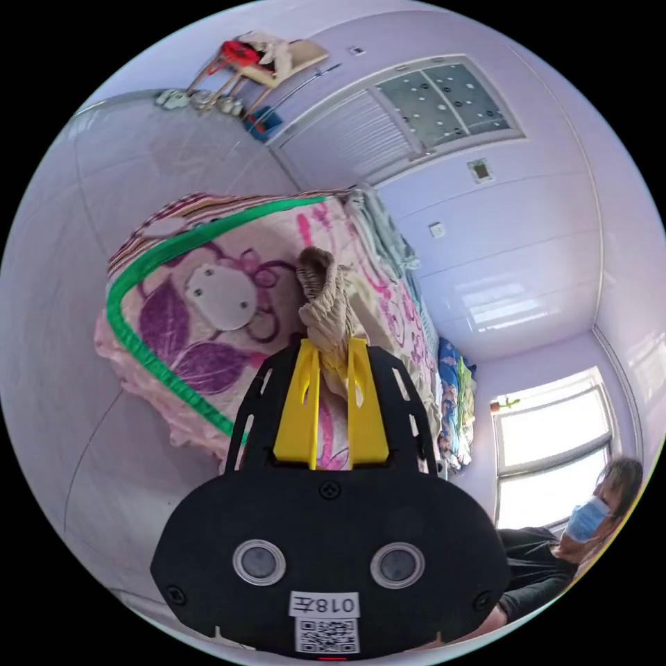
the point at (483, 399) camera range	224.6 cm
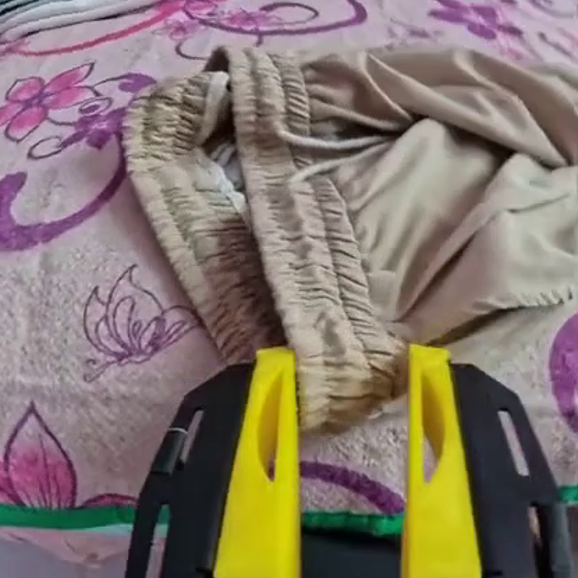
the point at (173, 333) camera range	27.1 cm
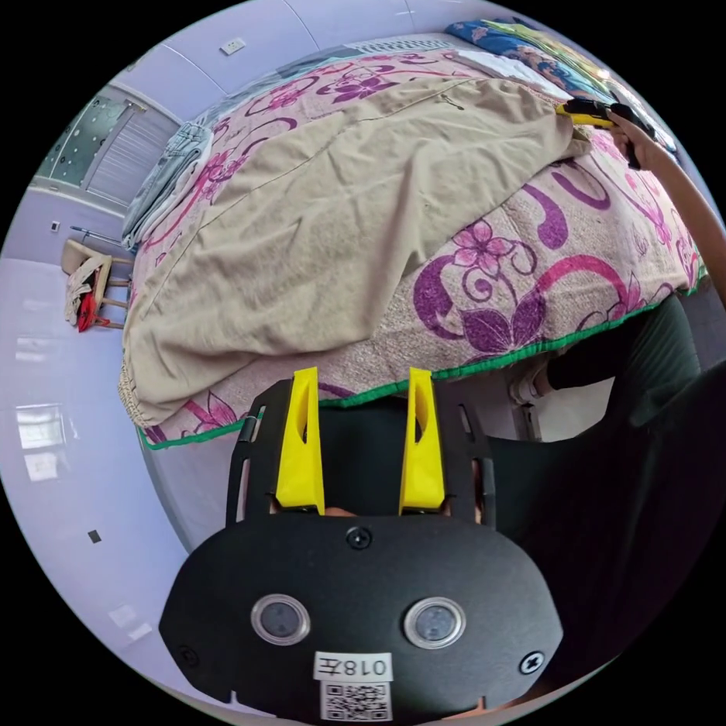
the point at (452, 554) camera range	3.9 cm
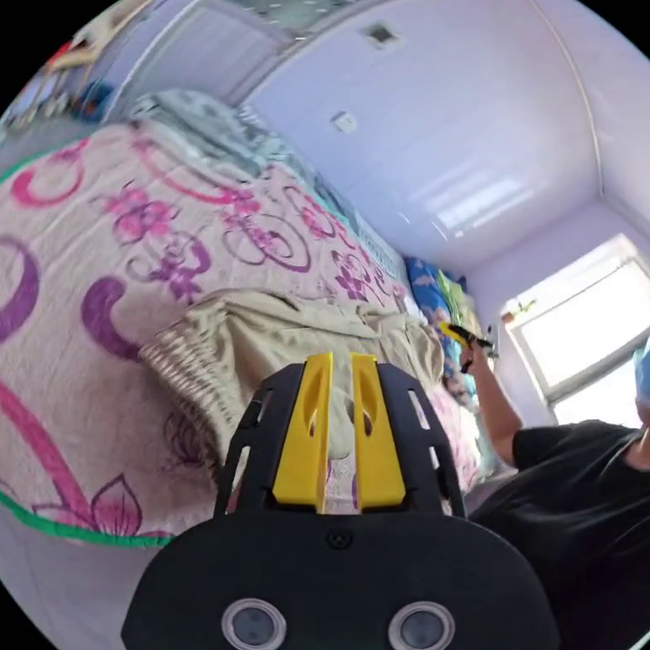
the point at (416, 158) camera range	166.9 cm
